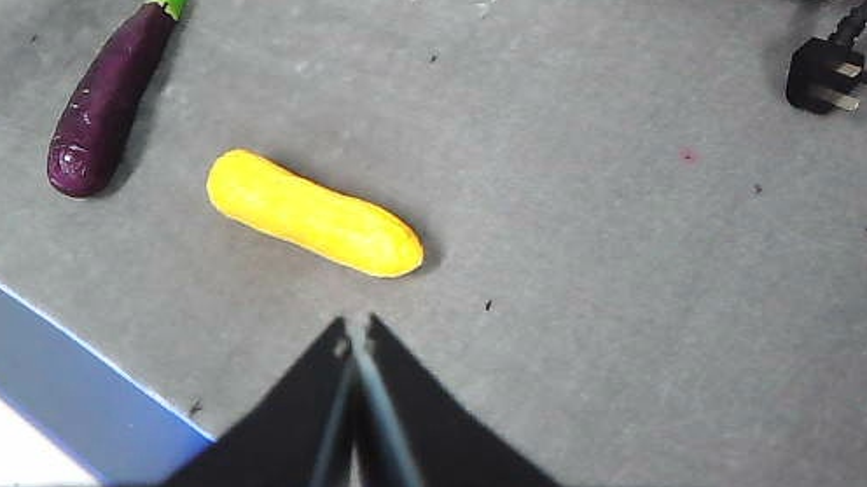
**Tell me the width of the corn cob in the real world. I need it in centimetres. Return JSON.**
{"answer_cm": 3.5}

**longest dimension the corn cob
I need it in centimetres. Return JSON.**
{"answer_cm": 13.0}

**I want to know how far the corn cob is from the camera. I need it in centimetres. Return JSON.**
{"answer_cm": 41.2}

